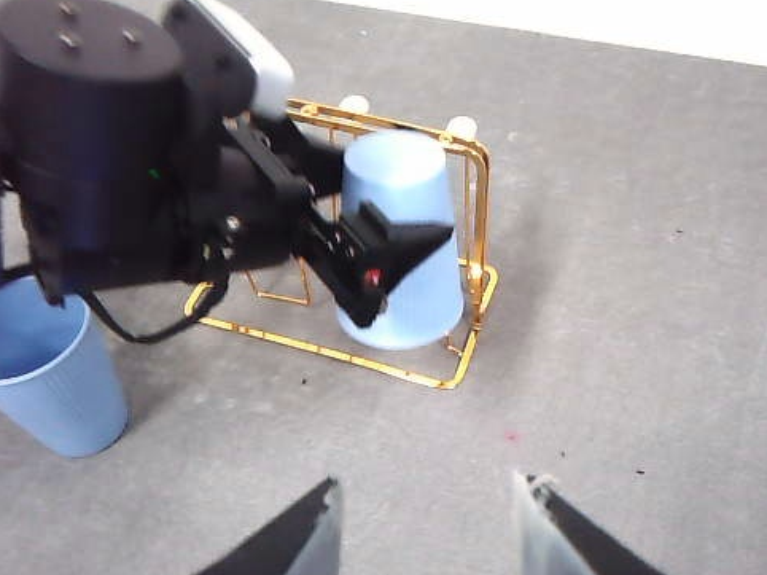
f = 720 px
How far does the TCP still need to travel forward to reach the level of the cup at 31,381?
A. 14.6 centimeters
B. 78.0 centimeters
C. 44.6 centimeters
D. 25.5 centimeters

D.

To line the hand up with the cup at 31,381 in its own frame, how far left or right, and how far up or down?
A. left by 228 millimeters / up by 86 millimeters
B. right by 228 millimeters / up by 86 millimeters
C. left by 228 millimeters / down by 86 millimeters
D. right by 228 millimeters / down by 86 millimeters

C.

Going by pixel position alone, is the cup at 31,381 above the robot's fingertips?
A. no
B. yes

B.

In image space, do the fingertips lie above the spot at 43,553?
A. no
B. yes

B.

